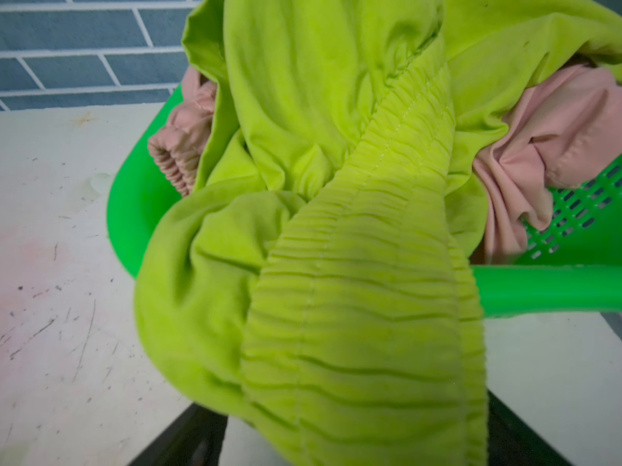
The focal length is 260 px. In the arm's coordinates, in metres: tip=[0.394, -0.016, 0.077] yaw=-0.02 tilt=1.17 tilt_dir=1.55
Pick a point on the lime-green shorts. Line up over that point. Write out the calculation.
Lime-green shorts: pixel (283, 80)
Going straight down, the gripper lands at: (335, 421)
Error right in the image: about -0.023 m
Error up in the image: about 0.101 m
Image right, in the arm's axes = (cos(yaw), sin(yaw)) = (cos(-0.02), sin(-0.02)) = (1.000, -0.020)
Image up, in the arm's axes = (-sin(yaw), cos(yaw)) = (0.020, 1.000)
Move = error right * image right + error up * image up = -0.023 * (1.000, -0.020) + 0.101 * (0.020, 1.000) = (-0.021, 0.101) m
Goal = tip + move = (0.394, -0.016) + (-0.021, 0.101) = (0.373, 0.085) m
Distance to move = sqrt((-0.021)^2 + 0.101^2) = 0.103 m
Lined up already (within 0.02 m)? 0.103 >= 0.02, so no
